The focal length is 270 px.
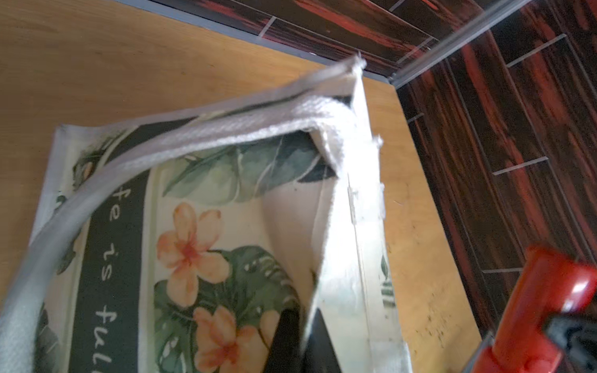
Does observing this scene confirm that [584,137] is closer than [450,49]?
Yes

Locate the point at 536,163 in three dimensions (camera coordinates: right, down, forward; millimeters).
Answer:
(567, -54, 643)

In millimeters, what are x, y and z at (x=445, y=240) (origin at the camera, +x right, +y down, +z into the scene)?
(417, 141, 776)

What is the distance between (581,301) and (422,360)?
445mm

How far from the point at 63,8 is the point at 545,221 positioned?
3.212 feet

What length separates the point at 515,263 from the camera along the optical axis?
700 millimetres

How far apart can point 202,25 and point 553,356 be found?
0.555m

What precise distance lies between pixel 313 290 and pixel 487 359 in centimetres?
21.5

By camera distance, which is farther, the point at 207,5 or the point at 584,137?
the point at 584,137

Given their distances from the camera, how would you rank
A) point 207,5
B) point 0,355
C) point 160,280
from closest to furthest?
1. point 160,280
2. point 0,355
3. point 207,5

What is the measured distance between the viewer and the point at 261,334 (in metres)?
0.080

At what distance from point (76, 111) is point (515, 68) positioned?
0.878m

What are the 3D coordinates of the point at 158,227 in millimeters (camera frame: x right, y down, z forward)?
(-72, 19, 138)

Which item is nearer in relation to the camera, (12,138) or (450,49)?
(12,138)

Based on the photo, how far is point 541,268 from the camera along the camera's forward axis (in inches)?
7.91

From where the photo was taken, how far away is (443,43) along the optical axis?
73.0cm

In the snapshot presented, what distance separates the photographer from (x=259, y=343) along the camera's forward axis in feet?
0.250

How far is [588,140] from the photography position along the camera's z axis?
0.579 metres

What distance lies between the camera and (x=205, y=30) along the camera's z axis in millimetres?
443

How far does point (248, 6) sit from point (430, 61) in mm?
577

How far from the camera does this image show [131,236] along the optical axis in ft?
0.475

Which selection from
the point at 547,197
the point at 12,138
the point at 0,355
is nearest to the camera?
the point at 0,355

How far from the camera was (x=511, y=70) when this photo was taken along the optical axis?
650 mm
